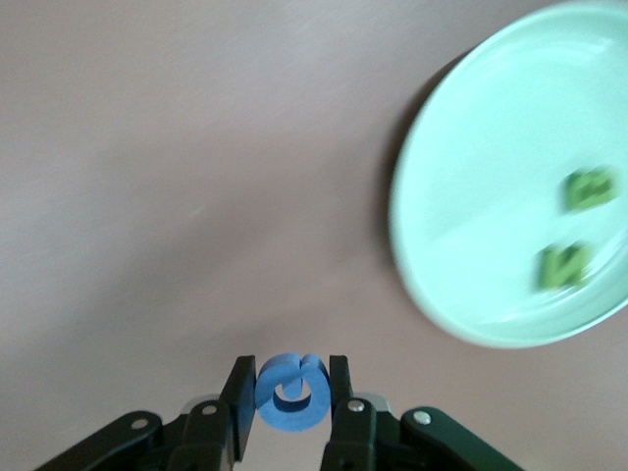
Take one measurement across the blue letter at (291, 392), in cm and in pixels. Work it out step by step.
Real size: about 3.2 cm
Opposite edges: (286, 354), (297, 430)
Apparent size = sqrt((297 - 286)^2 + (430 - 354)^2) = 77 px
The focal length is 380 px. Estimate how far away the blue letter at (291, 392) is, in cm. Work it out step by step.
Depth = focal length * real size / apparent size = 380 * 3.2 / 77 = 15.8 cm
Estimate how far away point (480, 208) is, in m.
0.24
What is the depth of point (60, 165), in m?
0.20
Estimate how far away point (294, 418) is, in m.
0.15
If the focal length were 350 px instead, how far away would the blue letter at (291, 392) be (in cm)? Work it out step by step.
Depth = focal length * real size / apparent size = 350 * 3.2 / 77 = 14.5 cm
